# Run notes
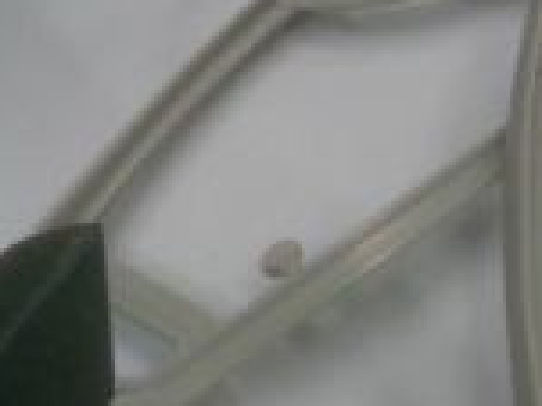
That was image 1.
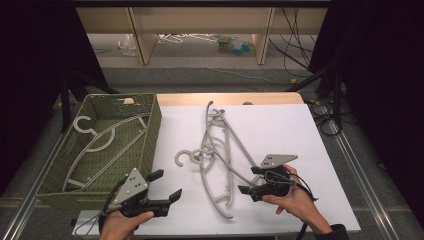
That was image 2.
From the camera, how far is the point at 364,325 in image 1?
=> ~7.2 inches.
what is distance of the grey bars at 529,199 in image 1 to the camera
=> ~6.9 inches.
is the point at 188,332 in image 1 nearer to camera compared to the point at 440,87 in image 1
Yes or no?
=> Yes.
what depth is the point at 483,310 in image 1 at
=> ~7.0 inches.
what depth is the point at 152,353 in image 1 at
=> ~7.4 inches.
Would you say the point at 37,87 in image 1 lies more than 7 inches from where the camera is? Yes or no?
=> Yes.
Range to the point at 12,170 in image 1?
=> ~9.1 inches.
